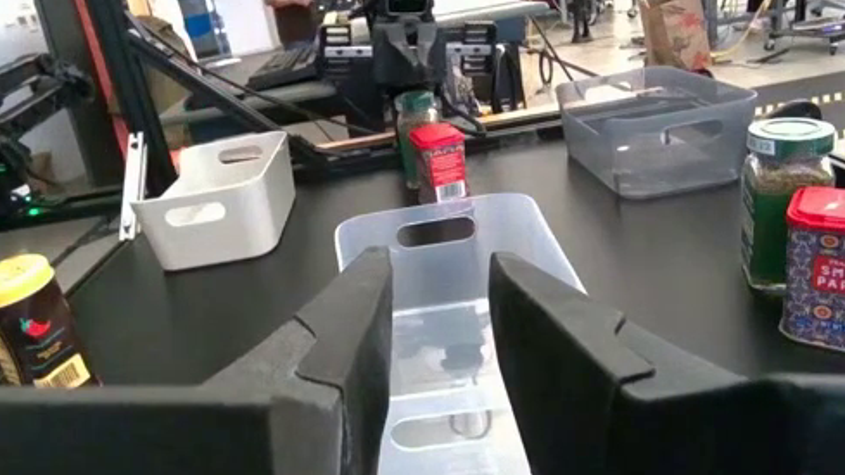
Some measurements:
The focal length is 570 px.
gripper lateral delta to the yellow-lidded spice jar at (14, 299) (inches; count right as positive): -9.5
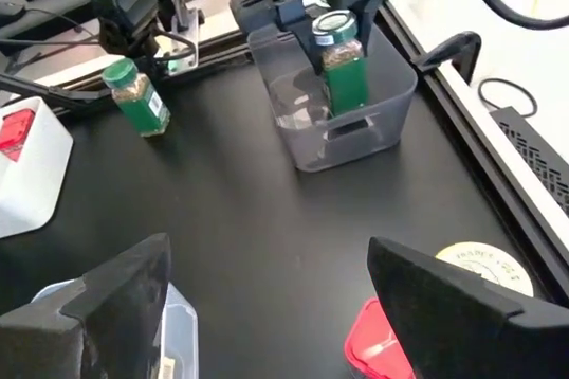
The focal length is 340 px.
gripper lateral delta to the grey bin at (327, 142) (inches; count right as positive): +3.2
